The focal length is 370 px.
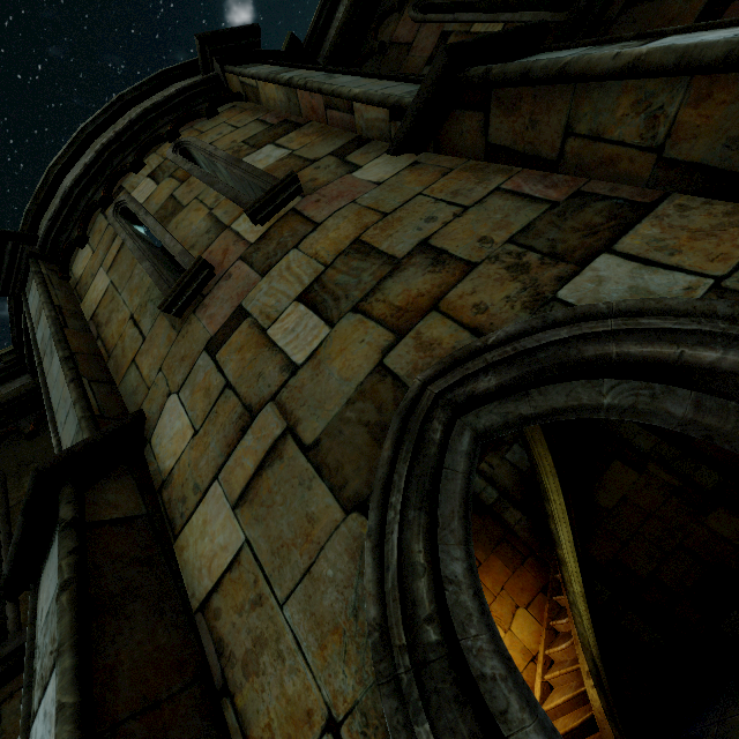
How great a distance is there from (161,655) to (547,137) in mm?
3424

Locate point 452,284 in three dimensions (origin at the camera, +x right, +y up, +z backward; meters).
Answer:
(0.43, 0.44, -1.91)

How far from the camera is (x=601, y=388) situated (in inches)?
60.4

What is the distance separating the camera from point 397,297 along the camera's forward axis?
200 cm

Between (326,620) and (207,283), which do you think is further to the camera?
(207,283)

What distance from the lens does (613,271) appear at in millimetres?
1646

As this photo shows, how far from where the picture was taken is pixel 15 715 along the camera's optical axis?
309 cm

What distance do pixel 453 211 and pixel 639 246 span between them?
40.4 inches

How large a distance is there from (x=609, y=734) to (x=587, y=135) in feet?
24.4

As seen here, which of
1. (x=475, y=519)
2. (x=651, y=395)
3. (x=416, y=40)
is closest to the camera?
(x=651, y=395)

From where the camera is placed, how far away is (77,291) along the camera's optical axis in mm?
4449

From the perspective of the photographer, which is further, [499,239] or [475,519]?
[475,519]

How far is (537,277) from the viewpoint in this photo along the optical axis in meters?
1.75

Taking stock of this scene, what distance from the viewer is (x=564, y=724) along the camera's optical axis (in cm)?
623

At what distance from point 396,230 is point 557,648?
8.39m

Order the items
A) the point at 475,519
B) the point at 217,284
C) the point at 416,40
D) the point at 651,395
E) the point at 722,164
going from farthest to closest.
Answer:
the point at 475,519, the point at 416,40, the point at 217,284, the point at 722,164, the point at 651,395

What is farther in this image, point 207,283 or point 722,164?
point 207,283

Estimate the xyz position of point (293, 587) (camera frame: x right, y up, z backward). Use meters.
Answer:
(-0.33, -0.96, -1.62)

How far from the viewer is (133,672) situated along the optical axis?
5.33ft

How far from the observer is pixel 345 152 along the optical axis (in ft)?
10.9

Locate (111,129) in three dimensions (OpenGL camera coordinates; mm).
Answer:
(-3470, 3222, -4969)

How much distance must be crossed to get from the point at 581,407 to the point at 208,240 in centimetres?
311

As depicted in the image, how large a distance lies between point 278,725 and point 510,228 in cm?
256
